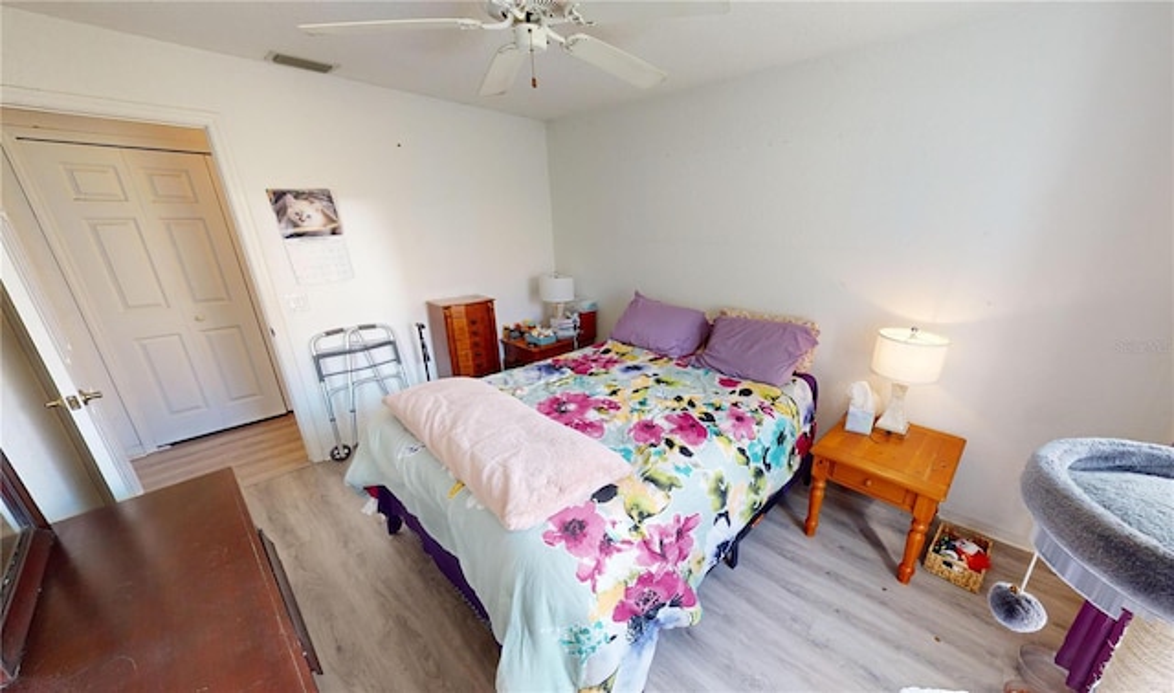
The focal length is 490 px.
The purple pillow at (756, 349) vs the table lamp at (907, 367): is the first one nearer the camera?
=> Nope.
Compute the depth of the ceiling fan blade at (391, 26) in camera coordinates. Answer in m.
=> Roughly 1.42 m.
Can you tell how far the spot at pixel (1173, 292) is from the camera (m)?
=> Roughly 1.64 m.
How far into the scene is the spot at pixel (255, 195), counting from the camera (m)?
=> Roughly 2.35 m.
